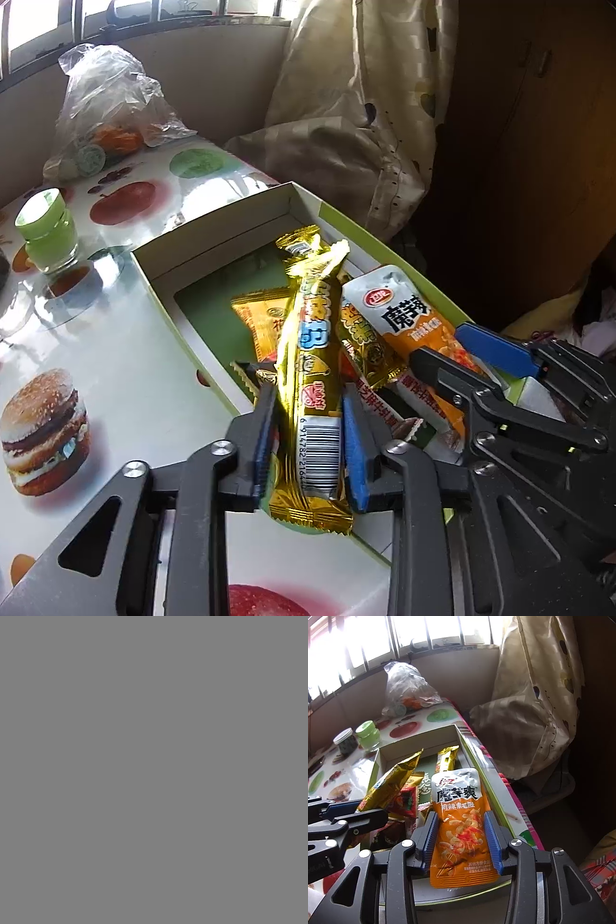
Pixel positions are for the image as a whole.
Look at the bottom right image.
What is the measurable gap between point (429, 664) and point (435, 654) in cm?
5.0

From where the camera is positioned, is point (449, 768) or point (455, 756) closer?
point (449, 768)

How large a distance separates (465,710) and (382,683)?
1.286ft

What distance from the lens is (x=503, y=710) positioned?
0.48 metres

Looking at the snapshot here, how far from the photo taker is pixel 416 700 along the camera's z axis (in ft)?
1.45

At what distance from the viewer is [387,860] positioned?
0.06 meters

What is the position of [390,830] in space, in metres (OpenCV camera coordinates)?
(-0.074, 0.061, 0.127)

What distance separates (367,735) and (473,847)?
335 mm

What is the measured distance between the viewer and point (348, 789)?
0.22 meters

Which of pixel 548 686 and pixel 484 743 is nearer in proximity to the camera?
pixel 548 686

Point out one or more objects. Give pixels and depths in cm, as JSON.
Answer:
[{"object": "gold bar", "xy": [392, 782], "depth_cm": 12.9}]

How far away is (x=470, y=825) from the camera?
0.11 meters

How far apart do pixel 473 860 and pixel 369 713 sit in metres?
0.67

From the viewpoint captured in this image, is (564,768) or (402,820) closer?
(402,820)

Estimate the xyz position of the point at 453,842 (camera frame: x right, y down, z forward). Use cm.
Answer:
(-0.6, 5.6, 10.2)

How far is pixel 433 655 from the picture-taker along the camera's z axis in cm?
44.8

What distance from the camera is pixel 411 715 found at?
44.4 centimetres

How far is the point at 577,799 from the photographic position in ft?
1.96
